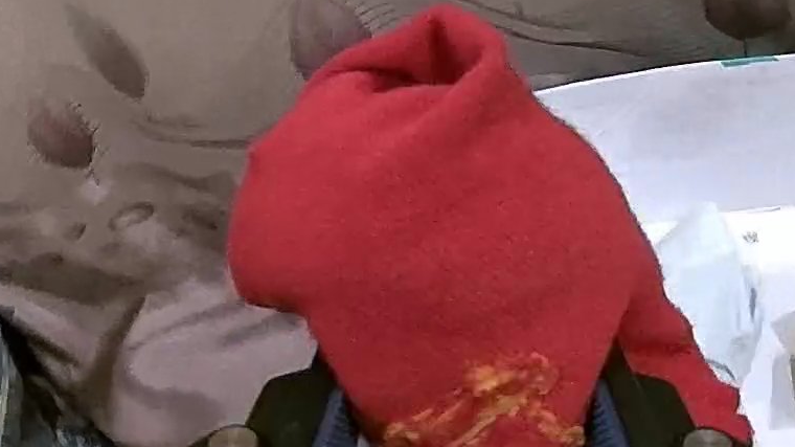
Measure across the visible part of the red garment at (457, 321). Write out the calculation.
True size ≈ 5.6 cm
Endpoints: (350, 410), (620, 187)
Apparent size = sqrt((620 - 350)^2 + (410 - 187)^2) = 350 px
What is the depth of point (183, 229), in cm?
57.0
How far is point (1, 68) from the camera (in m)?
0.405
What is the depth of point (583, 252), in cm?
9.6
